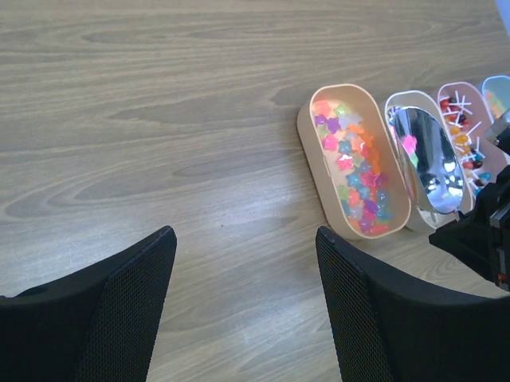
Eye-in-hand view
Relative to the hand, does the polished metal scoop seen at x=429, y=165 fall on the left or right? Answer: right
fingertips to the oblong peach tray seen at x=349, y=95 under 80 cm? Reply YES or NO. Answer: YES
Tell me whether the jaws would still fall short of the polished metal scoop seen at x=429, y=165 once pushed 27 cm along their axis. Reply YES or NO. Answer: NO
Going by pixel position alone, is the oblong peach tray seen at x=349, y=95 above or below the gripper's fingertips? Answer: above
